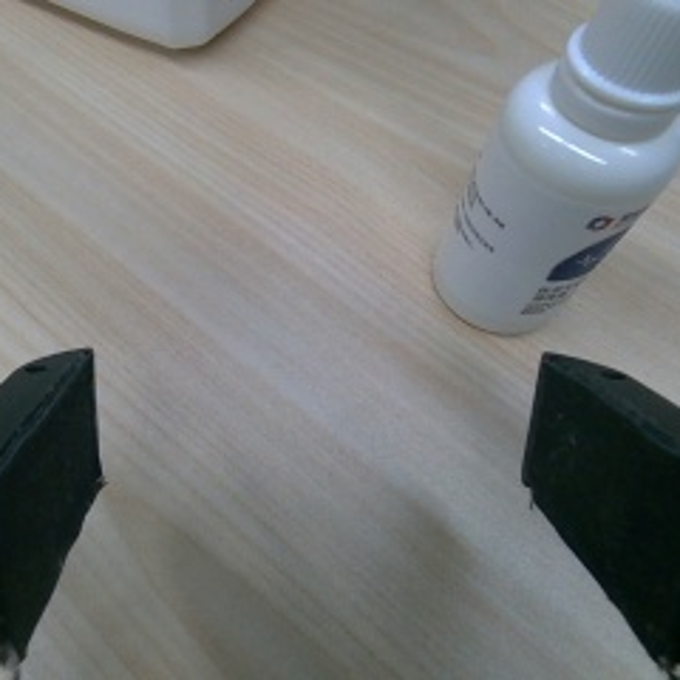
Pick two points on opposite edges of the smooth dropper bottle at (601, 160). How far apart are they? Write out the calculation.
Physical size ≈ 2.9 cm
Endpoints: (505, 110), (660, 191)
Size in pixels = sqrt((660 - 505)^2 + (191 - 110)^2) = 175 px
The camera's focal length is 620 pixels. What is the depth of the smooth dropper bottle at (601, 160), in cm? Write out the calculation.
Distance = focal length * physical size / size in pixels = 620 * 2.9 / 175 = 10.3 cm
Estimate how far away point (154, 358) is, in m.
0.137
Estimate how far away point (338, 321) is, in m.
0.143
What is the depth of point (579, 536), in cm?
8.3
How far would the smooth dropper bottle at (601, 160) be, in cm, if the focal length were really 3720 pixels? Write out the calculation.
Distance = focal length * physical size / size in pixels = 3720 * 2.9 / 175 = 61.6 cm
